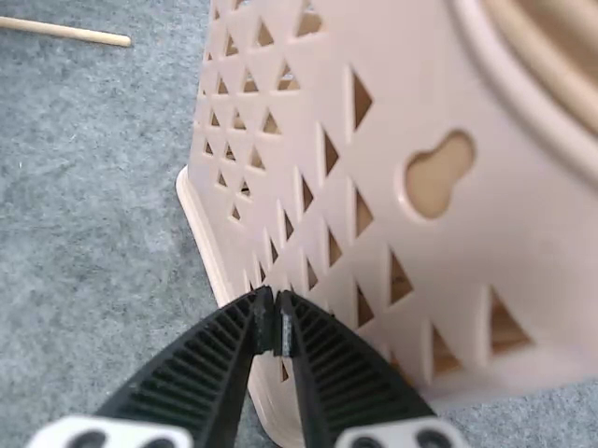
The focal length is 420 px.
Prompt: What's the range from the camera to the point at (x=310, y=187)?
Response: 4.3 inches.

Prompt: Taking 3 inches as the threshold, is the point at (x=11, y=349) beyond it from the camera?
Response: Yes.

Prompt: Using depth, how far is the point at (x=338, y=76) from the point at (x=11, y=349)?
Response: 6.2 inches.

Prompt: depth check: the point at (x=338, y=76) vs the point at (x=146, y=287), which is farther
Response: The point at (x=146, y=287).

